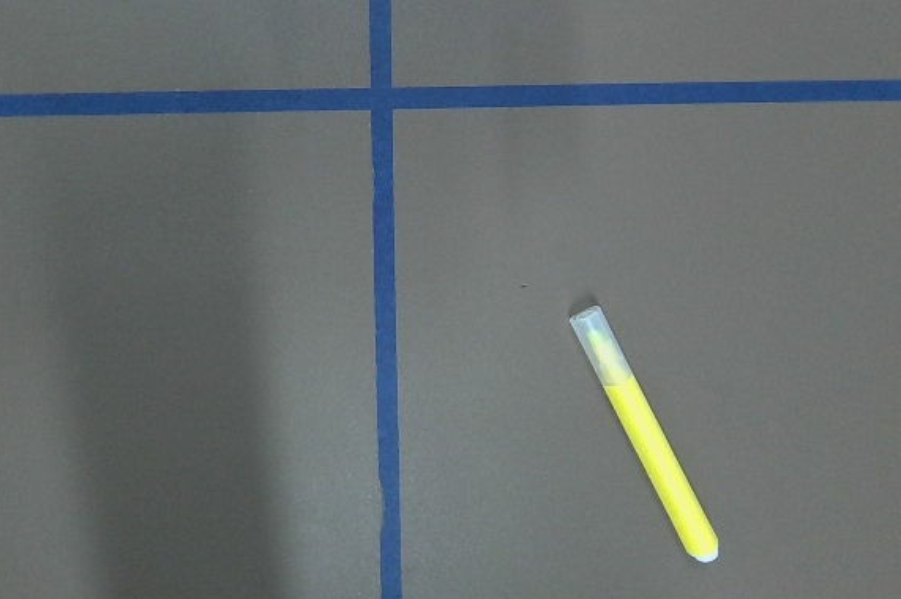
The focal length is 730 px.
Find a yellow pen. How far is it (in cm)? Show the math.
Location: (647, 434)
Opposite edges: (583, 311), (710, 561)
Size in pixels = √((710 - 583)² + (561 - 311)²) = 280 px
Actual size ≈ 13.7 cm
Depth = focal length × actual size / size in pixels = 730 × 13.7 / 280 = 35.7 cm
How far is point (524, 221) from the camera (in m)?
0.343
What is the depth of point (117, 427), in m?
0.341
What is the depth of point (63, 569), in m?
0.344
